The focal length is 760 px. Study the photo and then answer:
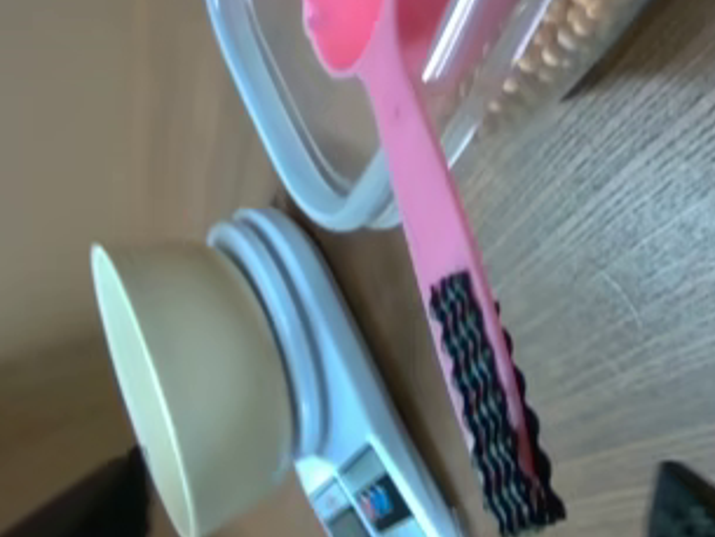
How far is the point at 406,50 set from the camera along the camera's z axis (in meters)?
0.134

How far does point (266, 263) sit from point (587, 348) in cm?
19.8

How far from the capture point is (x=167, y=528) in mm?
1126

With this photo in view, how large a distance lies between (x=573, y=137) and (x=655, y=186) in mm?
31

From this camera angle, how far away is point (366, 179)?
0.165 m

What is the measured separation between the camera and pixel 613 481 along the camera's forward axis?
0.242 meters

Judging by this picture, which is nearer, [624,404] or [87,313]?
[624,404]

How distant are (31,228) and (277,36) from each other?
2.338 ft

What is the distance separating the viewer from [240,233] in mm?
408

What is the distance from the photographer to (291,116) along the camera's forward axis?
0.216 metres

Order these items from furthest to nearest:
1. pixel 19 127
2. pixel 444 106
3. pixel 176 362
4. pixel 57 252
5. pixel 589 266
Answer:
pixel 57 252 → pixel 19 127 → pixel 176 362 → pixel 589 266 → pixel 444 106

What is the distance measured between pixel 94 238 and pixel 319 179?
781 mm

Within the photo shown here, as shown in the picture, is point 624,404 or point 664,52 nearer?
point 664,52

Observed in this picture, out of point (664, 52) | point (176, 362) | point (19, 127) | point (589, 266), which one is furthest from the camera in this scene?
point (19, 127)

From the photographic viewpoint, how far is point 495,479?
4.55 inches

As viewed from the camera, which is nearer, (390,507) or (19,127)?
(390,507)

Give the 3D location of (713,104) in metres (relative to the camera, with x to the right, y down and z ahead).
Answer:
(0.081, -0.037, 0.166)

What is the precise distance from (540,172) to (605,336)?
0.053 metres

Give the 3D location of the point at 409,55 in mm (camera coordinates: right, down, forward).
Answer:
(9, -38, 134)

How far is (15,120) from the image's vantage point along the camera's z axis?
694 mm

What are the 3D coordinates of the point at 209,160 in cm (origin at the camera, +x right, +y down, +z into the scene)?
(-10.6, -7.9, 55.6)

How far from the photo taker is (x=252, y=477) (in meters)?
0.382

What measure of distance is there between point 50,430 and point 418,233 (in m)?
1.132
